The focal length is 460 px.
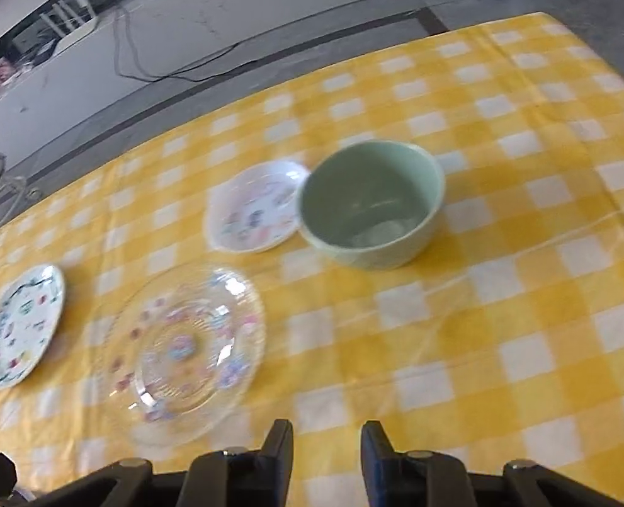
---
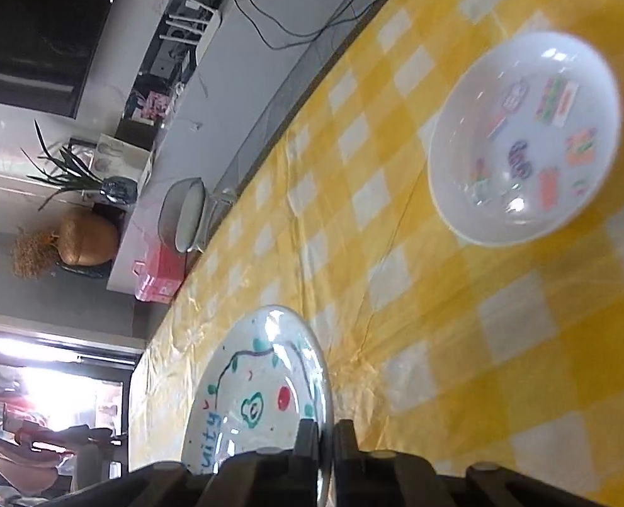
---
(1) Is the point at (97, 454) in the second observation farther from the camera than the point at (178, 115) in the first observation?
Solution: yes
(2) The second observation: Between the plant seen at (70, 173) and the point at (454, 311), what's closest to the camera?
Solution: the point at (454, 311)
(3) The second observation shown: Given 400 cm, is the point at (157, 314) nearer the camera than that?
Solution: yes
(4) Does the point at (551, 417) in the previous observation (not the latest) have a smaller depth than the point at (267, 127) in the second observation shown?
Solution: yes
